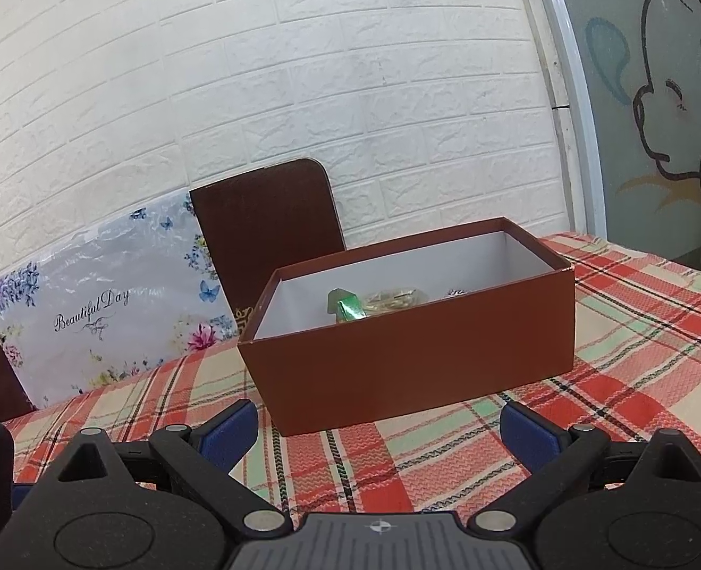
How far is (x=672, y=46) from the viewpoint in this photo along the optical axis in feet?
2.18

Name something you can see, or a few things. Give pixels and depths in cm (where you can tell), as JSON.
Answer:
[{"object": "brown box", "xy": [421, 356], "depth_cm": 30.5}, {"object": "pale crinkled packet", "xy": [395, 300]}]

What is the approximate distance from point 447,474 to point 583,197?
0.70 meters

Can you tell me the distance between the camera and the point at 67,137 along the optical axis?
505mm

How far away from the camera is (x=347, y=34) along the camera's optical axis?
0.57 metres

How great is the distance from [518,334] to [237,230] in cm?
44.6

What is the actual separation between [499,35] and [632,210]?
50.6 centimetres

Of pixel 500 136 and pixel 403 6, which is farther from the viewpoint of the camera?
pixel 500 136

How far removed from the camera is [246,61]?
1.799 feet

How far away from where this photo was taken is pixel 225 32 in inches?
20.66

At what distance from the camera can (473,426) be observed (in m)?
0.29

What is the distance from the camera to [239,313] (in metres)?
0.62

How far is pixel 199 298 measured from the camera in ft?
1.97

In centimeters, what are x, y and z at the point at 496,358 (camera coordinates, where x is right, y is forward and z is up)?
(12.1, 30.8, -6.0)

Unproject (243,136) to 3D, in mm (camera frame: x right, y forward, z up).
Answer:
(-172, 580, 235)

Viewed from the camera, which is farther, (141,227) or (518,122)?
(518,122)

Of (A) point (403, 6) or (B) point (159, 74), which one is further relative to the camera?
(A) point (403, 6)

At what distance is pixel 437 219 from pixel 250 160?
33.5cm
